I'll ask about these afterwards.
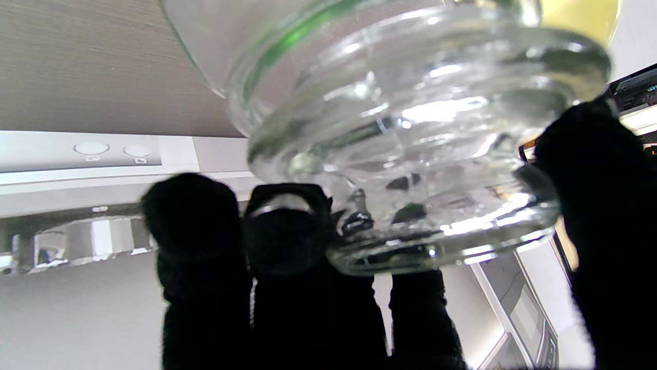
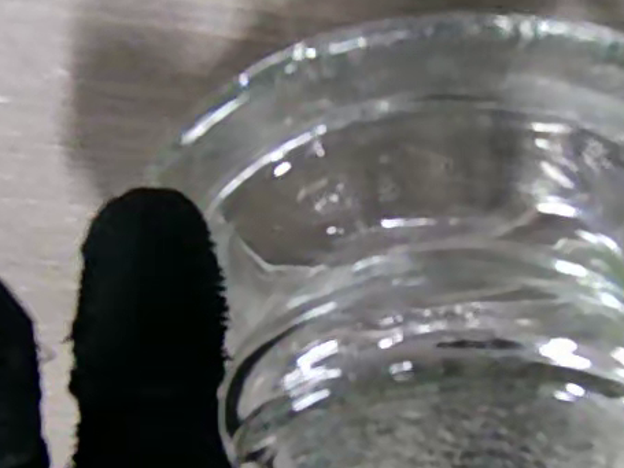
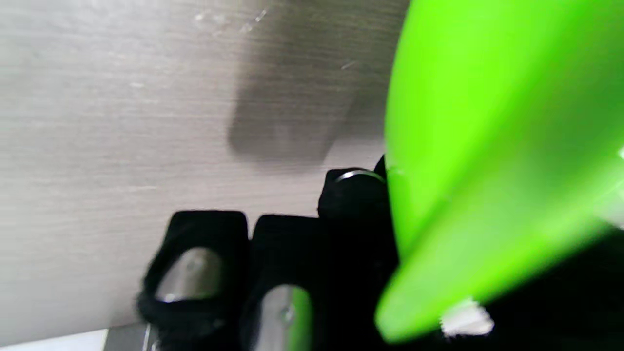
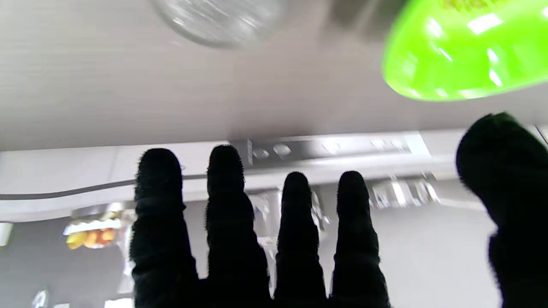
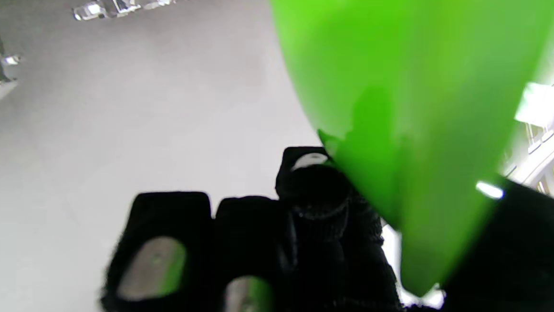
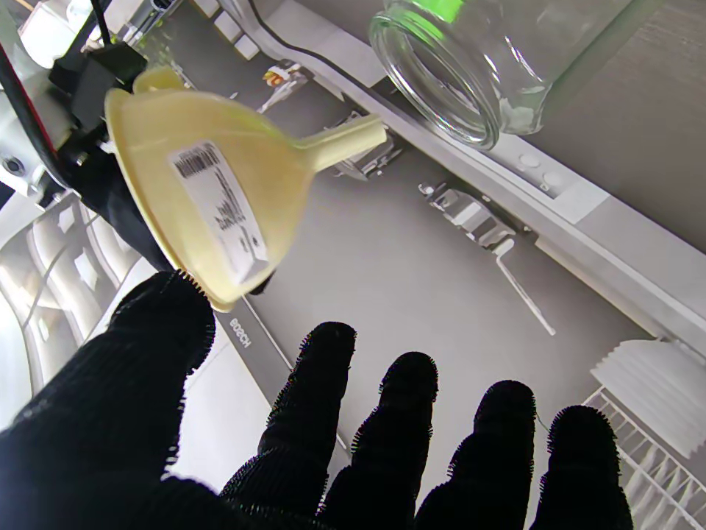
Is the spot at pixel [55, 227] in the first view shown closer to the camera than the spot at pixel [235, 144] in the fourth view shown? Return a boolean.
true
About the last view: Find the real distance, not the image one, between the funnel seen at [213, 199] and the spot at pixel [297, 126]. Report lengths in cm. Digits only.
60.0
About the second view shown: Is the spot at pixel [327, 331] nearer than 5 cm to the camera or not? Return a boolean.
false
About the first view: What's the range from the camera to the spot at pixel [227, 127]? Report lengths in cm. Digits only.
38.4
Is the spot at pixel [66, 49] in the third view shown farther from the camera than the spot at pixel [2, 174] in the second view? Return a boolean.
false
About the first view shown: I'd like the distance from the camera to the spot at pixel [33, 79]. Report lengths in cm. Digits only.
22.3
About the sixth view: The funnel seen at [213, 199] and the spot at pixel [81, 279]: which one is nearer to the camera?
funnel seen at [213, 199]
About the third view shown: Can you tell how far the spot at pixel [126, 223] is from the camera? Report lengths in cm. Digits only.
14.8
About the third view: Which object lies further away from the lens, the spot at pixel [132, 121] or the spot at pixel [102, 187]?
spot at pixel [102, 187]
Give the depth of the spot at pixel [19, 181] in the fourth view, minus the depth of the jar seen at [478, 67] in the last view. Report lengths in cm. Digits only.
20.4
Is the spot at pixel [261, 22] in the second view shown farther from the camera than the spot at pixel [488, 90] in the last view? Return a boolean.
false
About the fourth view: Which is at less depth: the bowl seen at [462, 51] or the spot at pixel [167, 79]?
bowl seen at [462, 51]
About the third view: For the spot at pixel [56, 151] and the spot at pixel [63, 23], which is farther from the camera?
spot at pixel [56, 151]
